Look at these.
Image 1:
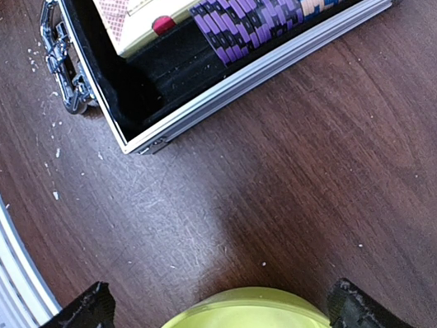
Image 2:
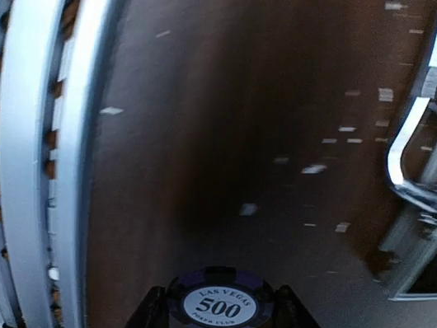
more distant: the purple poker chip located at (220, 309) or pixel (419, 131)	Pixel (419, 131).
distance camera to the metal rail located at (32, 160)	9.5 centimetres.
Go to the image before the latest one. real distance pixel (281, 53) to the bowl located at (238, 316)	15.6 centimetres.
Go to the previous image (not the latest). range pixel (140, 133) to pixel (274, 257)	10.6 centimetres.
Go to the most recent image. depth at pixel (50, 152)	9.7 centimetres.
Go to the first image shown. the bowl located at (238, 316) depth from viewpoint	16.0 centimetres.
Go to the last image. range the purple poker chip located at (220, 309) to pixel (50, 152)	8.5 centimetres.
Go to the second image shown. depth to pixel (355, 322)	17.3 centimetres.
